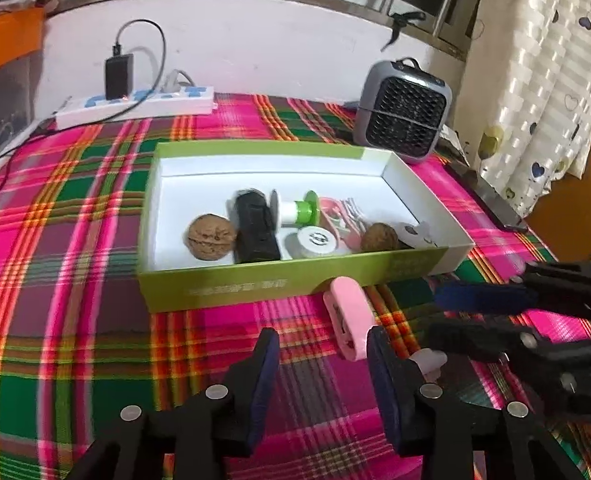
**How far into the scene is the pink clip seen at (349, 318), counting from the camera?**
Estimated at 15 centimetres.

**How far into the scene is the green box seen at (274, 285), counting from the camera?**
Estimated at 17 centimetres.

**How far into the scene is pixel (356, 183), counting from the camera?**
Estimated at 30 centimetres.

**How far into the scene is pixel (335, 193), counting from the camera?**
Estimated at 28 centimetres.

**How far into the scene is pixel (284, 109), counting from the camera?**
Estimated at 47 centimetres.

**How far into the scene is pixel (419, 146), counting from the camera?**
Estimated at 36 centimetres.

